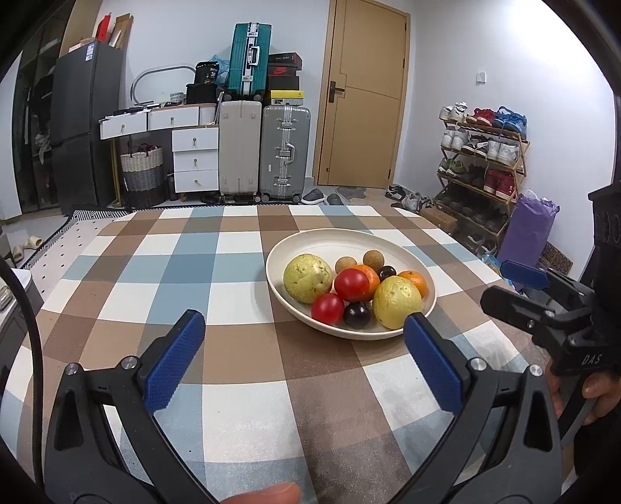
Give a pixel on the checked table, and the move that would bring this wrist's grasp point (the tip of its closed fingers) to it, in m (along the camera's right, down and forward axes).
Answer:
(186, 271), offset (-0.145, 0.002, 0.139)

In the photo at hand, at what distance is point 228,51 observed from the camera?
1.44 meters

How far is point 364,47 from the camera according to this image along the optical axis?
5.622 ft

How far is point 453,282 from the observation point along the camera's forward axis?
298 mm

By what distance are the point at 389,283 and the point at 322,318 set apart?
0.07 m

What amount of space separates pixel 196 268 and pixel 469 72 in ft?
7.34

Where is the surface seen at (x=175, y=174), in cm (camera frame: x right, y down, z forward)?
(-94.6, -50.0, 152.9)

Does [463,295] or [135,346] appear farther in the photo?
[463,295]

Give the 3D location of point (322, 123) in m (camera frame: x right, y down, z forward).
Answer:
(0.178, -1.127, 2.068)

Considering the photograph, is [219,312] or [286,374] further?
[219,312]

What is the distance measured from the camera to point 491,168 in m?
1.13

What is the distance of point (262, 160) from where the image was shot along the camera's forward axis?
1.64 metres

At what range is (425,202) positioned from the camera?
183.6 centimetres

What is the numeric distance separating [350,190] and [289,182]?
0.81 m

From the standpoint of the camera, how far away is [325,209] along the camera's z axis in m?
0.50

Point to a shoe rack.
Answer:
[481, 163]

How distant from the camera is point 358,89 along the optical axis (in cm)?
195.2

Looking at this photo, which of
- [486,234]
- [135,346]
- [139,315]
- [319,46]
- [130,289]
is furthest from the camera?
[319,46]

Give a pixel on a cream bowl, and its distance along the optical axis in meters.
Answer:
(310, 242), 0.330 meters

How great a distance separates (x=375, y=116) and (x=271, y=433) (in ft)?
8.44
